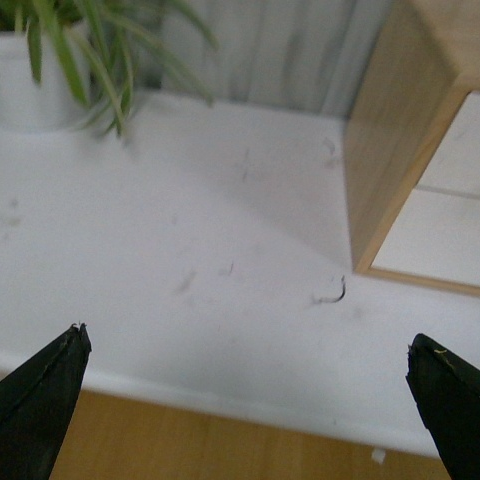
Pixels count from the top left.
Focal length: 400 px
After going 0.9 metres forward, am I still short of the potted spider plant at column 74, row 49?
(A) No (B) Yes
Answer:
(A) No
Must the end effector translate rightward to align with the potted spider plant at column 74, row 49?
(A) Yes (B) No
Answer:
(B) No
